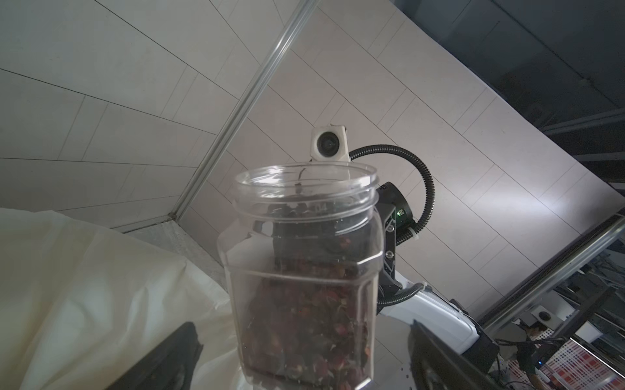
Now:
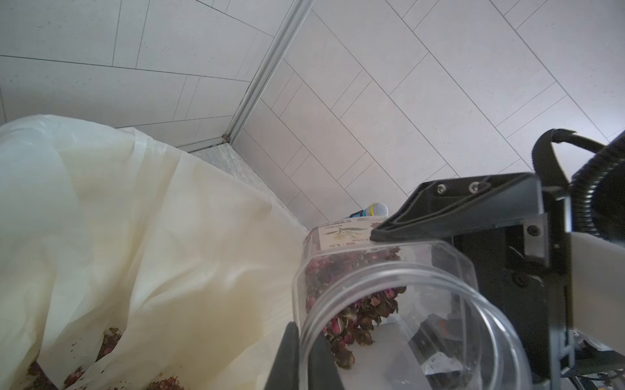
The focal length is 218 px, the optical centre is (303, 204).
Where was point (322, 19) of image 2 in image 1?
[256, 122]
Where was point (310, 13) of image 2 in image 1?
[247, 118]
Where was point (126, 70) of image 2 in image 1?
[71, 163]
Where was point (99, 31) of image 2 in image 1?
[51, 136]
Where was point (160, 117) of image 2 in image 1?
[100, 200]
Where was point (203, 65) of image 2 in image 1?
[149, 156]
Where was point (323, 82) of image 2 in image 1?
[261, 165]
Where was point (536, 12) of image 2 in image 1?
[395, 123]
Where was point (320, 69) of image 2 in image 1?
[257, 156]
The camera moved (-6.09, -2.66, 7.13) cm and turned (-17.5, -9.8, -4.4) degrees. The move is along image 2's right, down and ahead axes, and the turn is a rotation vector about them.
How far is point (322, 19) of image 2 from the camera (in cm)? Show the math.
Same point in image 1: (256, 122)
Lens distortion: small, but non-square pixels can throw off triangulation
Depth ≈ 57.4 cm
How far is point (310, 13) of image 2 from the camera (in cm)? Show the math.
Same point in image 1: (247, 118)
Lens distortion: small, but non-square pixels can throw off triangulation
Depth ≈ 57.8 cm
